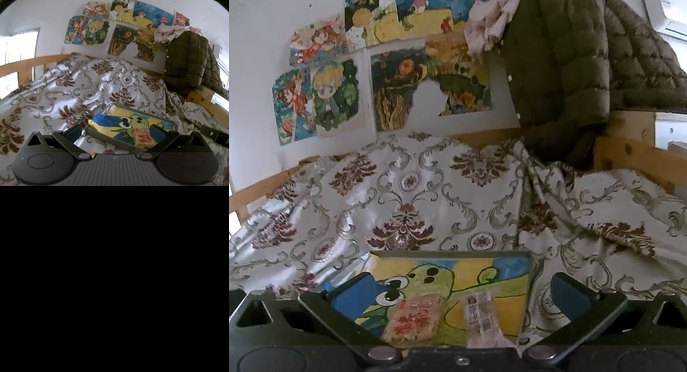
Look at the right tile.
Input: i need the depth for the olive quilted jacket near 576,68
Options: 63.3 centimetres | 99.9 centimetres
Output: 63.3 centimetres
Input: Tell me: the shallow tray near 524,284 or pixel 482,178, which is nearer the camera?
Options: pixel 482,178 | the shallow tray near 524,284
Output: the shallow tray near 524,284
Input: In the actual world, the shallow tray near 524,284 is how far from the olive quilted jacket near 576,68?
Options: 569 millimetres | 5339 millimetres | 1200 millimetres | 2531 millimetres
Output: 569 millimetres
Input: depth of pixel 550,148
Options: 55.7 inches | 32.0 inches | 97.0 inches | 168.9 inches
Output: 32.0 inches
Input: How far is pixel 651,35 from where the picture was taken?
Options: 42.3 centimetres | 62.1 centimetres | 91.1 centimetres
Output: 62.1 centimetres
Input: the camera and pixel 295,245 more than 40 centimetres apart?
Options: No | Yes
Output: Yes
